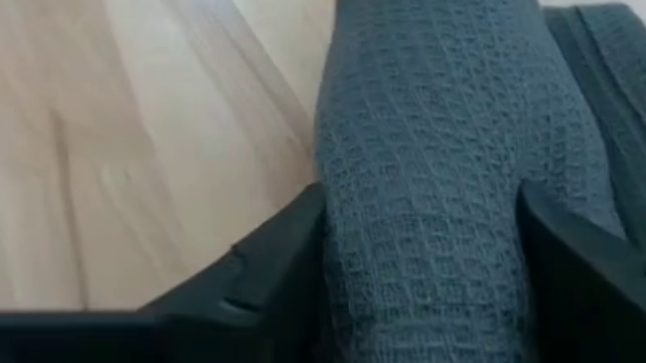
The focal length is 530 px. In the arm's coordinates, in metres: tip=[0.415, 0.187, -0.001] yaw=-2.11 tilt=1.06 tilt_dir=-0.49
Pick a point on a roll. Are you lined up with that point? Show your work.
Roll: at (423, 195)
Going straight down, the gripper lands at: (429, 205)
Error right in the picture: about -0.002 m
Error up in the picture: about -0.009 m
Picture right, in the arm's axes = (cos(yaw), sin(yaw)) = (cos(-2.11), sin(-2.11)) = (-0.513, -0.858)
Picture up, in the arm's axes = (-sin(yaw), cos(yaw)) = (0.858, -0.513)
Move = error right * picture right + error up * picture up = -0.002 * (-0.513, -0.858) + (-0.009) * (0.858, -0.513) = (-0.007, 0.006) m
Target = tip + move = (0.415, 0.187) + (-0.007, 0.006) = (0.408, 0.193) m
Length of the move = sqrt((-0.007)^2 + 0.006^2) = 0.009 m
Lined up (within 0.02 m)? 0.009 < 0.02, so yes
